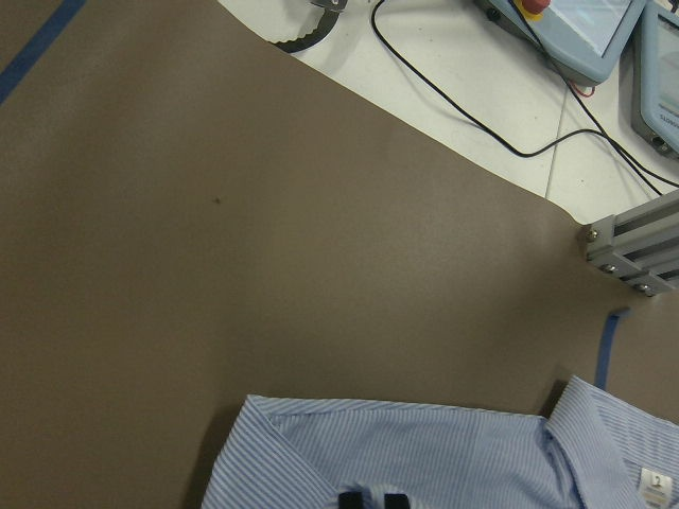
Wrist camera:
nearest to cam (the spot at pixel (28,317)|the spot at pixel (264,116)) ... The spot at pixel (28,317)
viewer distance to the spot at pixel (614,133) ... 59.1 cm
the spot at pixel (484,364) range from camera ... 30.6 cm
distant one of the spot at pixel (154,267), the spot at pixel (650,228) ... The spot at pixel (650,228)
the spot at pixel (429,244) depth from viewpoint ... 31.7 cm
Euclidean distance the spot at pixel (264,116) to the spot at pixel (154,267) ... 11.5 cm
